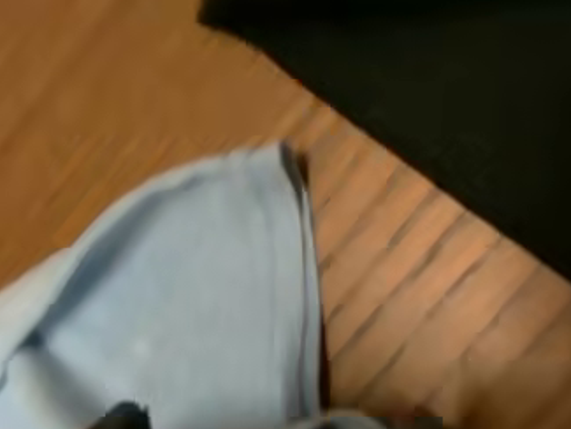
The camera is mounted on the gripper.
Of the two, the spot at (267, 81) and the spot at (109, 16), the farther is the spot at (109, 16).
The scene depth at the spot at (296, 143) is 16.2 cm.
The real-world distance between the spot at (392, 264) and the spot at (267, 81) is approximately 6.5 cm.
The range from the camera to the spot at (434, 159) is 14.5 cm.
Seen from the camera, the spot at (348, 60) lies at a depth of 15.6 cm.
